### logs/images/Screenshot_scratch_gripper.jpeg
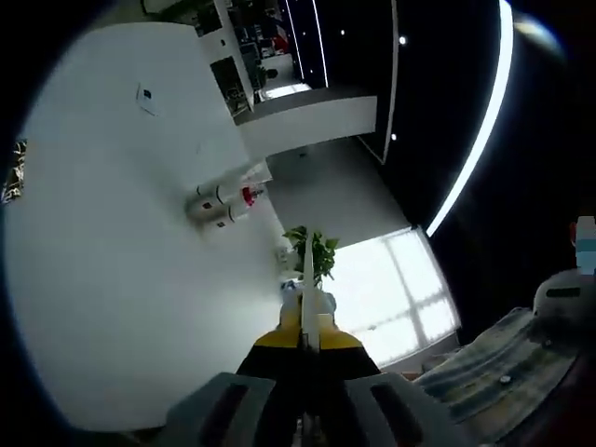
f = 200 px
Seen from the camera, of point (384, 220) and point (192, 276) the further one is point (384, 220).
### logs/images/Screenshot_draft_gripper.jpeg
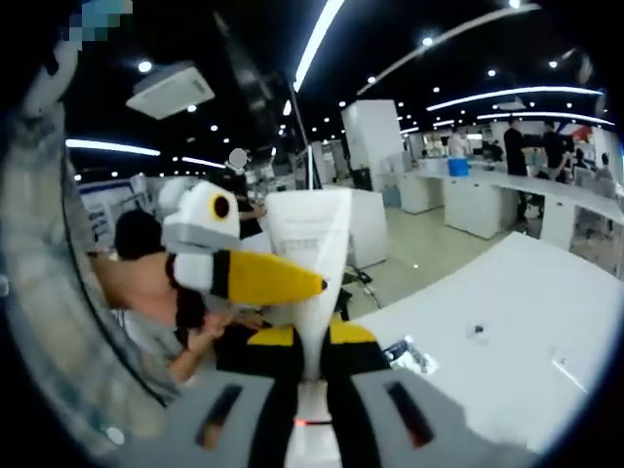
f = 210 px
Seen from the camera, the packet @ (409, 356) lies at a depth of 0.33 meters.
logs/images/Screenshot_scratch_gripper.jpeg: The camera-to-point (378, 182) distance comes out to 3.10 meters.
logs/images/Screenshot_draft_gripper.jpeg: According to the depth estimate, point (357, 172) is 4.56 meters from the camera.
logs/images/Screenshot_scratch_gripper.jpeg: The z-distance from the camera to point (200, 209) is 0.34 meters.
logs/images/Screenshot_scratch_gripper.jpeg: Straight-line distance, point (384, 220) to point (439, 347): 2.07 meters.
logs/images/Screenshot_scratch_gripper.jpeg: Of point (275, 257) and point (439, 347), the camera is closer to point (275, 257).
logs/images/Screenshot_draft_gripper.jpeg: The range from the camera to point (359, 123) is 4.00 meters.
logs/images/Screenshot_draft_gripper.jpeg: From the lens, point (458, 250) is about 1.91 meters away.
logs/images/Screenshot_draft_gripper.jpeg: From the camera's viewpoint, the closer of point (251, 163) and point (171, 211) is point (171, 211).
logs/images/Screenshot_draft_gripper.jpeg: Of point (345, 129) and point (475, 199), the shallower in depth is point (475, 199).
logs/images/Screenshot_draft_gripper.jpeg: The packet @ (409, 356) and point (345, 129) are 5.19 meters apart.
